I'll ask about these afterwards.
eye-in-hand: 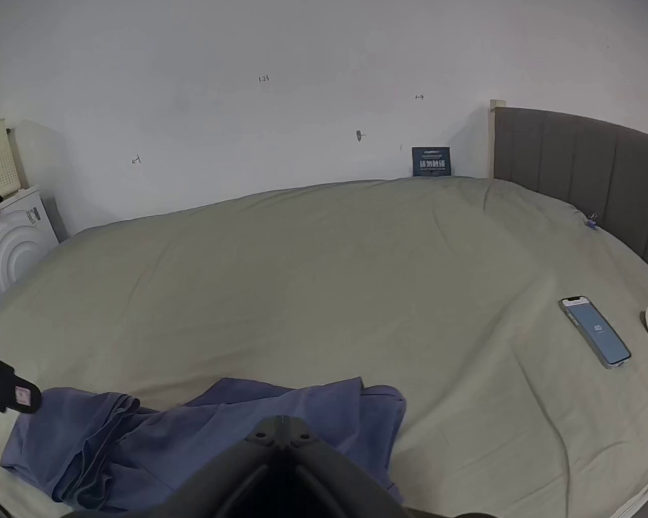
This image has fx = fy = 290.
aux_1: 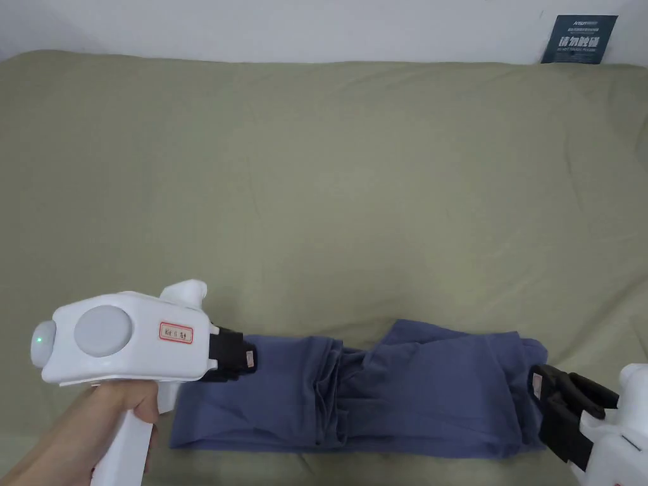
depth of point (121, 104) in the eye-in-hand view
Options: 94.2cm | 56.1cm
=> 94.2cm
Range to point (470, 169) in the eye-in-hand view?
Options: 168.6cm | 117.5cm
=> 117.5cm
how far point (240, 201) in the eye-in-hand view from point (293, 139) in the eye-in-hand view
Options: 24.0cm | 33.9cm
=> 33.9cm
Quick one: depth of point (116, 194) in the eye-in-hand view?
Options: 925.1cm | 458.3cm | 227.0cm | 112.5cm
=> 112.5cm
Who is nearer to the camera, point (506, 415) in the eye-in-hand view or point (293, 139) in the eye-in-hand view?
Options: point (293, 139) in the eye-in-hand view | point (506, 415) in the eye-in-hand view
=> point (506, 415) in the eye-in-hand view
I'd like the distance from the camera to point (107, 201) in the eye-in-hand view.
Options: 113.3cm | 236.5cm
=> 113.3cm
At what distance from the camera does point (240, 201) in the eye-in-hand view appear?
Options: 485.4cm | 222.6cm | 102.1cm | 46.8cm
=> 102.1cm
